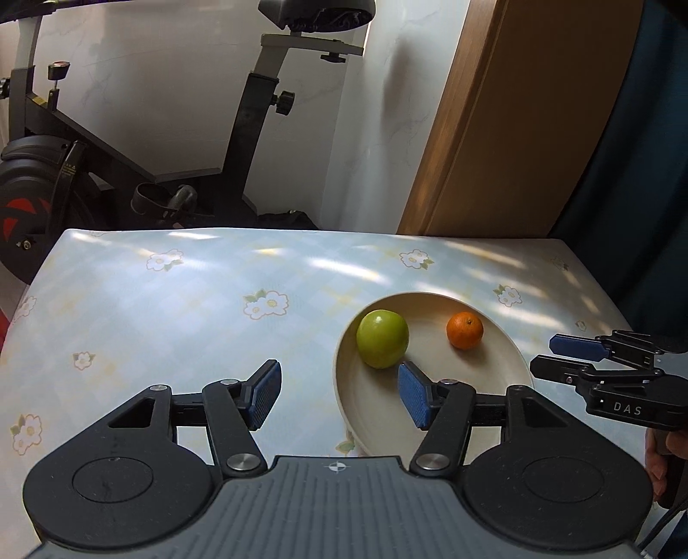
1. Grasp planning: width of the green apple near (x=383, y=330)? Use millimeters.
It measures about 44 millimeters.
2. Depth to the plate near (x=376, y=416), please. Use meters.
The depth is 0.248 meters.
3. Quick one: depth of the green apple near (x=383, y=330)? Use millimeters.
Around 261 millimeters.
